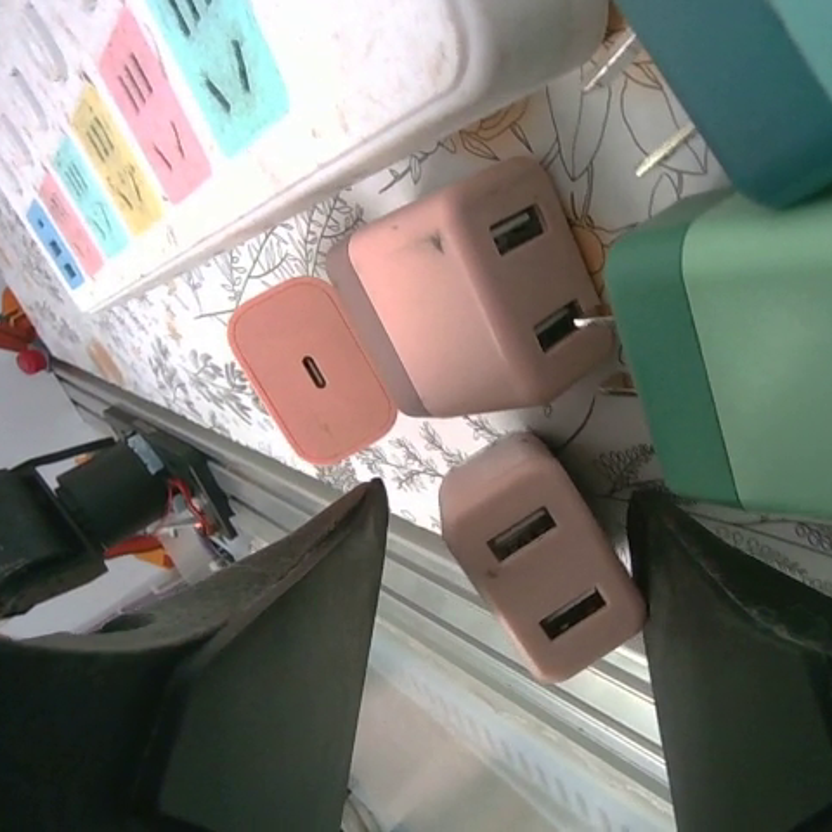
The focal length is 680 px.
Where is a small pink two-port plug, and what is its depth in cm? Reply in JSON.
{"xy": [543, 559], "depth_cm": 13.0}
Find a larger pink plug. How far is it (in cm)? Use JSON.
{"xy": [470, 288], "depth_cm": 11.0}
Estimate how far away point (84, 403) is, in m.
0.672
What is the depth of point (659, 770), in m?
0.214
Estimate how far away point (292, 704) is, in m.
0.087
